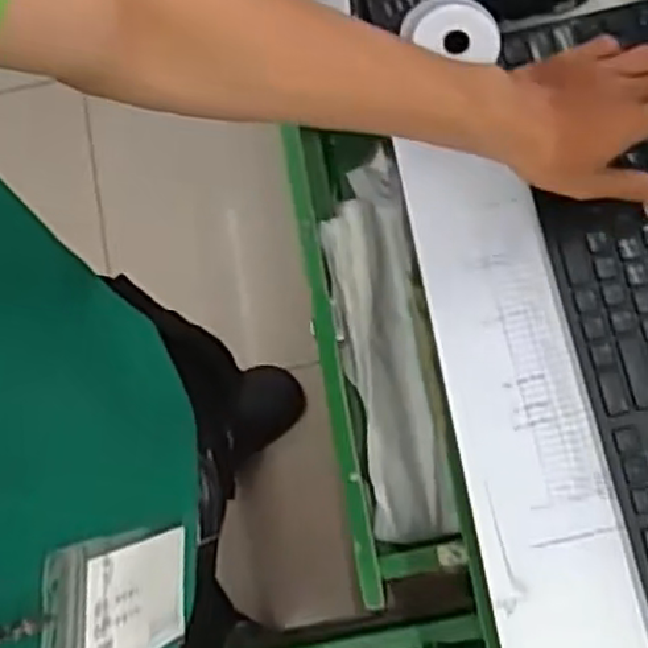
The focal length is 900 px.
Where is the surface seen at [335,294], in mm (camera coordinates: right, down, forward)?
(13, -29, 822)

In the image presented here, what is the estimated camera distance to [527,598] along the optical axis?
58.3cm

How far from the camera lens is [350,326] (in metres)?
0.824

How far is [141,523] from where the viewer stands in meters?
0.463

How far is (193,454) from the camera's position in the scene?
0.523 metres

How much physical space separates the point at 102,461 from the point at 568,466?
0.308 meters

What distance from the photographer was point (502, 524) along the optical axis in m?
0.593

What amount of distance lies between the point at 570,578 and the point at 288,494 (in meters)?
0.958

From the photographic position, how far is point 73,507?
41.6cm

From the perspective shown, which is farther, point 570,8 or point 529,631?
point 570,8

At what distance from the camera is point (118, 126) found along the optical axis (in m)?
1.646

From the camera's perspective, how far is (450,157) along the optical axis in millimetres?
619

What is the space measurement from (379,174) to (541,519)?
1.351 ft

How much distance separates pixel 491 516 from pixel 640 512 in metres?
0.094

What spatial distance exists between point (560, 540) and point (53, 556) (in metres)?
0.330

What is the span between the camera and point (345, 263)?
2.747 feet

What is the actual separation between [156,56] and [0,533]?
0.690 ft

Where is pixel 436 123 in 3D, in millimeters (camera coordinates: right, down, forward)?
(63, -113, 490)

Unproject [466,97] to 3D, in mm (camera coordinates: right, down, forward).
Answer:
(81, -129, 491)
